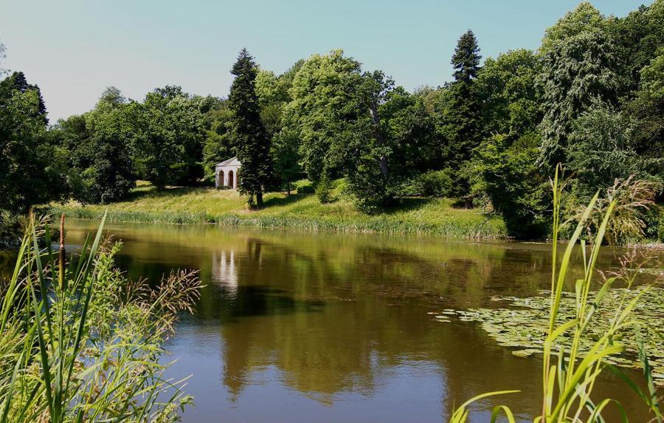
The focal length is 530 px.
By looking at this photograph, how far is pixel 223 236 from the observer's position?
28875 mm

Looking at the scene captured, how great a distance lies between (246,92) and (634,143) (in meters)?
30.2

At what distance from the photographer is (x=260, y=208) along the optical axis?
1785 inches

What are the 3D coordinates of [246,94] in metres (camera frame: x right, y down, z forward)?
(-7.47, -10.16, 46.22)

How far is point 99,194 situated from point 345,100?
24.6 m

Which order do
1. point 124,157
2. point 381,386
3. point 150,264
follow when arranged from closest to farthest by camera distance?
point 381,386, point 150,264, point 124,157

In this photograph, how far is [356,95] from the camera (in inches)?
1640

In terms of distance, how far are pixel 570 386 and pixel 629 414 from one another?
6.10 metres

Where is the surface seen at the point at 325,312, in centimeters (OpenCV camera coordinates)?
(-13, 210, 1109)

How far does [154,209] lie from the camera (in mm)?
47219

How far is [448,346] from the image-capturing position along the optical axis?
8.79 m

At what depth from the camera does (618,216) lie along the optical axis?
1.99 m

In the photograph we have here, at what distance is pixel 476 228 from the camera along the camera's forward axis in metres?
32.8

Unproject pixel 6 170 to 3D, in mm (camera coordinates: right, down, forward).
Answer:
(-9011, -1133, 14711)

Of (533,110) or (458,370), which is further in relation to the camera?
(533,110)

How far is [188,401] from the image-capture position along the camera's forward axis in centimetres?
390

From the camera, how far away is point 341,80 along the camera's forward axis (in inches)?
1737

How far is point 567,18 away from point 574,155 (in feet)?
60.4

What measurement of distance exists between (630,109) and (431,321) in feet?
89.0

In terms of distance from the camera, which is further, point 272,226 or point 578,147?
point 272,226

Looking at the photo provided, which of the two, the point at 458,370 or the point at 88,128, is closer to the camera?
the point at 458,370

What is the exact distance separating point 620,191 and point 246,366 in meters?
6.47

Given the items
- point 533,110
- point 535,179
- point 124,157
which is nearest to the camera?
point 535,179
